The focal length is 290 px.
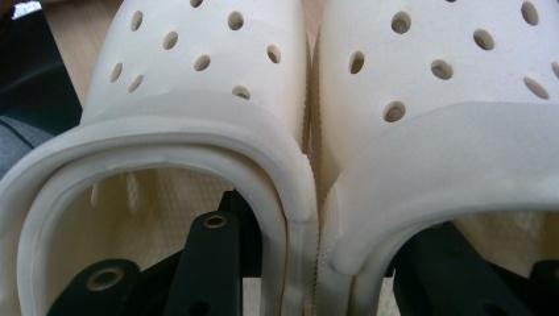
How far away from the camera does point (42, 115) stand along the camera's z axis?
0.321m

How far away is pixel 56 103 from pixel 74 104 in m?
0.025

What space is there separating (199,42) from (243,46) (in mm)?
14

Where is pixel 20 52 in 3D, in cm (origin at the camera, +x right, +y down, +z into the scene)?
(-28.6, -11.7, 31.5)

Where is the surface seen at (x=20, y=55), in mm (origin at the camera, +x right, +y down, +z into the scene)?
(-285, -112, 314)

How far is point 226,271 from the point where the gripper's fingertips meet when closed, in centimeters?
6.1

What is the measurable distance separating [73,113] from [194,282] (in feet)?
1.128

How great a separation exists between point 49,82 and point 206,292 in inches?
14.82

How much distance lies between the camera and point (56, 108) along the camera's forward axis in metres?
0.320

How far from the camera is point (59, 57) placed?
1.031 feet

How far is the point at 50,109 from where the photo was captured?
1.052 feet

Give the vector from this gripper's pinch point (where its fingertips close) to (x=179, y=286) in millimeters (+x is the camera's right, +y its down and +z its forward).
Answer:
(-27, 17, -60)

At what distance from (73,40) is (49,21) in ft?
0.141

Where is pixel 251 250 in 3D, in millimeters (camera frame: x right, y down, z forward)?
(-8, 25, 78)

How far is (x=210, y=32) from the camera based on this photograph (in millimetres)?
90

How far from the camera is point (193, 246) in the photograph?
64 millimetres

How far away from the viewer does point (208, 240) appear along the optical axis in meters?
0.066

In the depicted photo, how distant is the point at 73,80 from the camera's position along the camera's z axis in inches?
11.63

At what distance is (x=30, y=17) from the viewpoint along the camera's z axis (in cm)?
32.5
